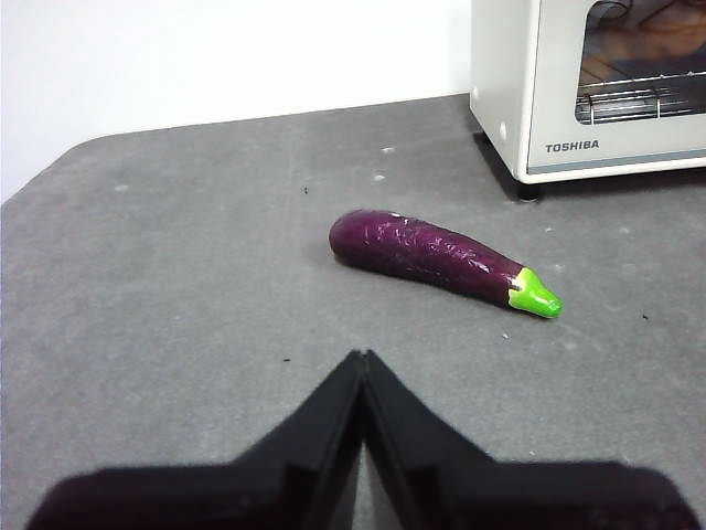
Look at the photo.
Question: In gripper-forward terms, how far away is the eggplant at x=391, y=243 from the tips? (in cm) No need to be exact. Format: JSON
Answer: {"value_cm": 23}

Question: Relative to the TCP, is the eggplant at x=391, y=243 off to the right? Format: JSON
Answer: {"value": true}

